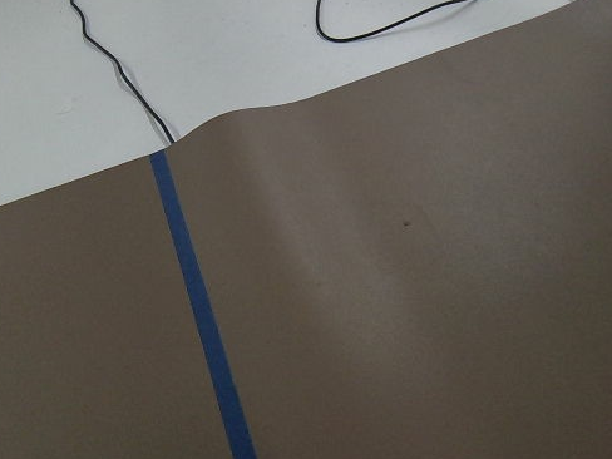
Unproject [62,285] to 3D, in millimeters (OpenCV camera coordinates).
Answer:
(-137, 31, 328)

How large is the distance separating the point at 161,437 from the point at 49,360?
0.253 ft

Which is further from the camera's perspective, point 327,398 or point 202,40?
point 202,40

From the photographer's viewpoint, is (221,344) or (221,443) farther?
(221,344)

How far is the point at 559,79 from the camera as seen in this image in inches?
14.40

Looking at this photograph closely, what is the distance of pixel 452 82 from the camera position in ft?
1.233

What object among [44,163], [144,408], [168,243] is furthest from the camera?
[44,163]

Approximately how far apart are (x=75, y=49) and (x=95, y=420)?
1.500 ft

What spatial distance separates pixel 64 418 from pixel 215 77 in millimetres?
369

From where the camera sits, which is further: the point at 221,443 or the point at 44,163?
the point at 44,163

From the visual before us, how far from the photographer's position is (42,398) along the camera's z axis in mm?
292

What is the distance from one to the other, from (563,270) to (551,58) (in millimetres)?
156

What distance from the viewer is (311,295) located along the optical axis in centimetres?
30.5

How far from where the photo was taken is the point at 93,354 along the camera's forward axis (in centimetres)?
30.2

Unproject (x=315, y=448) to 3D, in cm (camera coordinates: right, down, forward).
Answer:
(0.4, 9.9, 26.3)

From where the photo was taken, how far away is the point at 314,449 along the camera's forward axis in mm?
263

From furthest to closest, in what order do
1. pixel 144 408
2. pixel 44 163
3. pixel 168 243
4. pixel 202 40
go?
pixel 202 40 → pixel 44 163 → pixel 168 243 → pixel 144 408

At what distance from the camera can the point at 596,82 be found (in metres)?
0.361

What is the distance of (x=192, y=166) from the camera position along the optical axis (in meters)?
0.364

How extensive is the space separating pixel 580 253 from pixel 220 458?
0.671ft

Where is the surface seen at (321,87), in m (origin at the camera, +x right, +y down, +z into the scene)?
(0.015, -0.132, 0.540)

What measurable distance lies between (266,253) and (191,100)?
10.98 inches

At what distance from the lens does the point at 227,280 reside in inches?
12.44
